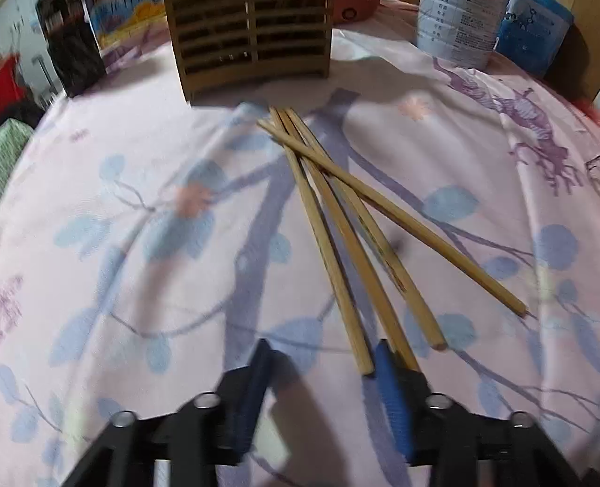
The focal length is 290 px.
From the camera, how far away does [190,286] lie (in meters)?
0.142

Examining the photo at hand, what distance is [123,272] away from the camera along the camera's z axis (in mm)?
147

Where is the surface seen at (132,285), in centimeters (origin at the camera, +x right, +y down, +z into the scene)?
(-9.5, 2.1, 14.2)

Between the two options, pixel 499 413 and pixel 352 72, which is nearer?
pixel 499 413

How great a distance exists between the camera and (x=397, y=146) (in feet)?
0.646

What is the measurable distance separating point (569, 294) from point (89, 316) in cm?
30.4

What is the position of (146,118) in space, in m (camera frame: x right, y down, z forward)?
(-0.151, -0.125, 0.236)

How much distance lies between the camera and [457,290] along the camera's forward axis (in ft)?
0.446

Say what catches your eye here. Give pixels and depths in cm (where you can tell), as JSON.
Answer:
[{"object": "slatted wooden utensil holder", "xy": [253, 30], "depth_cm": 20.1}, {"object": "dark bottle", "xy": [70, 39]}]

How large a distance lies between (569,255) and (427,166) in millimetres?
131

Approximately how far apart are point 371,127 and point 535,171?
0.157 metres

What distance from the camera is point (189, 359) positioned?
0.122 metres

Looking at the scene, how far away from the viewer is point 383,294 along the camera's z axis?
136 millimetres

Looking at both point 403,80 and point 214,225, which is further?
point 403,80

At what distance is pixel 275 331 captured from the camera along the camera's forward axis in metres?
0.129

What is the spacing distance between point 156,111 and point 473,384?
0.329 meters

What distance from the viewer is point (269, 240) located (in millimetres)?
155

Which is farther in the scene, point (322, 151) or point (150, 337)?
point (322, 151)
